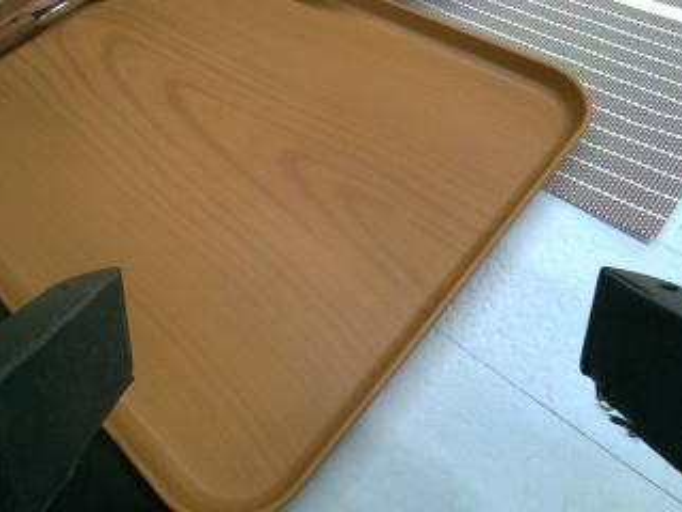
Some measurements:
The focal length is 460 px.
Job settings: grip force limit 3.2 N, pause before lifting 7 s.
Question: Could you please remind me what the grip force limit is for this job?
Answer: It is 3.2 N.

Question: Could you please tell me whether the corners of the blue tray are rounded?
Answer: They are rounded, but the tray is brown.

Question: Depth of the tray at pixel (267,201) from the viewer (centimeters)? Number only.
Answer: 22.6

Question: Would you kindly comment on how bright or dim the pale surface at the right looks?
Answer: It looks brightly lit, with a nearly washed-out patch at the top right corner.

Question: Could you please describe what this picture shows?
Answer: A brown wood-grain tray lies between two dark gripper fingers, with a striped woven mat on a pale surface at the upper right and part of a utensil at the upper left.

